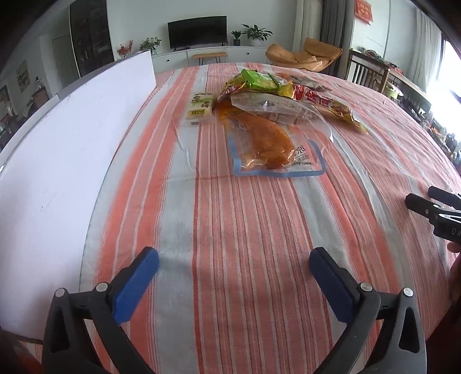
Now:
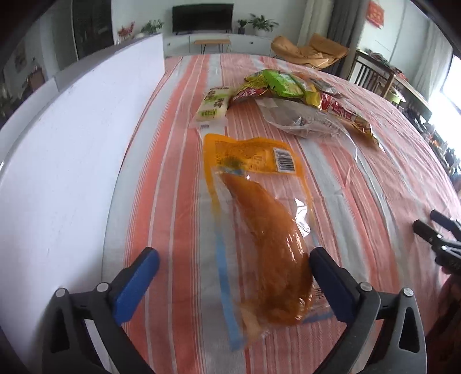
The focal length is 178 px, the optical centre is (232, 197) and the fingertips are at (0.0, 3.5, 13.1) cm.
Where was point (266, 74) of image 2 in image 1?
[241, 74]
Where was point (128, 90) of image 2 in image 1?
[117, 101]
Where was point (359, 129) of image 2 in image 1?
[337, 114]
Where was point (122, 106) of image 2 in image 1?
[112, 114]
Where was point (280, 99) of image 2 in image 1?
[254, 93]
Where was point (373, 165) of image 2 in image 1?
[353, 145]
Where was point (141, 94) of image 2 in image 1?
[131, 105]
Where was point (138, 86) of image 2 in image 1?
[128, 98]
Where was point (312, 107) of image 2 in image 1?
[286, 98]
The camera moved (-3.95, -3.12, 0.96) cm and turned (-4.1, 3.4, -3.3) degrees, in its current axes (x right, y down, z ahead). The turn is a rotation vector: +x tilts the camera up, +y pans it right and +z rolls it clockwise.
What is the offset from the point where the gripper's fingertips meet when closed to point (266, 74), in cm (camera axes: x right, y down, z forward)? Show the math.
In image 1: (241, 74)
Lens distortion: too large to triangulate
Depth by eye ≈ 22.1 cm
Right of the camera ≈ 5.1 cm
Down from the camera ≈ -18.9 cm
Offset = (right, down, depth) - fingertips = (5.1, -18.9, 22.1) - (0.0, 3.5, 13.1) = (5.1, -22.4, 9.0) cm
If I closed now, would that point be between the fingertips? no
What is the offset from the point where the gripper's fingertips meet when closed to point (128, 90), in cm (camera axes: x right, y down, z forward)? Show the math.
In image 1: (117, 101)
Lens distortion: too large to triangulate
Depth by eye ≈ 14.9 cm
Right of the camera ≈ -11.9 cm
Down from the camera ≈ -12.2 cm
Offset = (right, down, depth) - fingertips = (-11.9, -12.2, 14.9) - (0.0, 3.5, 13.1) = (-11.9, -15.7, 1.8) cm
If I closed now, would that point be between the fingertips? no
